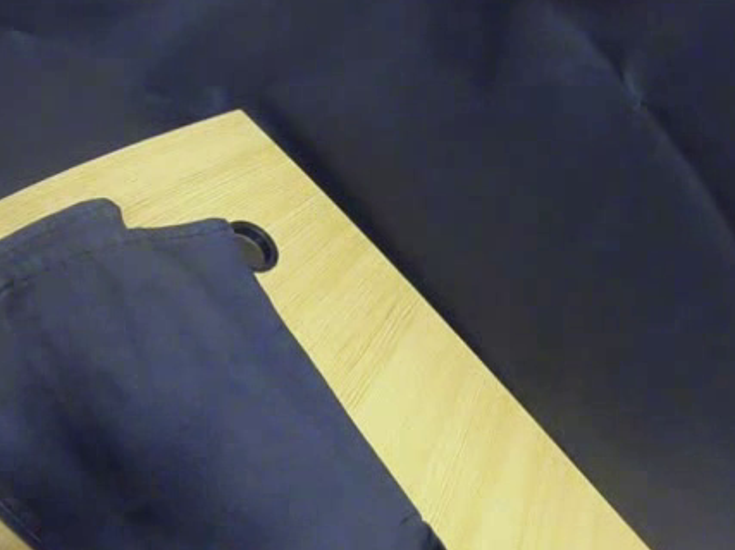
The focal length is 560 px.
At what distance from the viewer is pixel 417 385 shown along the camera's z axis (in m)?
0.551

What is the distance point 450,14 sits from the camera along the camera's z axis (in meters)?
0.463

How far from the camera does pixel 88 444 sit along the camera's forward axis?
0.283m

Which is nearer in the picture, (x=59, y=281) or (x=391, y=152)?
(x=59, y=281)

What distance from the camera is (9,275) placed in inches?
12.22

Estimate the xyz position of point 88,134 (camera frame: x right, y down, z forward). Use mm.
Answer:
(-369, -224, 650)

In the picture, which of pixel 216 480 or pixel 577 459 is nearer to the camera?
pixel 216 480

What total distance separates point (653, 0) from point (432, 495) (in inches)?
20.81

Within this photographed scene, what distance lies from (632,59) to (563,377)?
409 millimetres

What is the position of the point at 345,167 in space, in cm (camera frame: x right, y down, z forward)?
(-2.6, -13.9, 61.5)

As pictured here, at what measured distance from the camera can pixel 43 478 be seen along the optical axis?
252 millimetres

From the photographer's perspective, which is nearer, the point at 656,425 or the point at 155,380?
the point at 155,380

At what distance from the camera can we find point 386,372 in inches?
20.96

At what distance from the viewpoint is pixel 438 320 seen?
656mm

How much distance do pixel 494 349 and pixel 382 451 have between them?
0.807 feet

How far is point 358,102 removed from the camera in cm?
56.3

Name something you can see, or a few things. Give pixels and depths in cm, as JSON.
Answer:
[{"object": "black cloth wall", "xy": [606, 244], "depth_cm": 49.9}]

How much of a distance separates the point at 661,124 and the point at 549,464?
478 millimetres
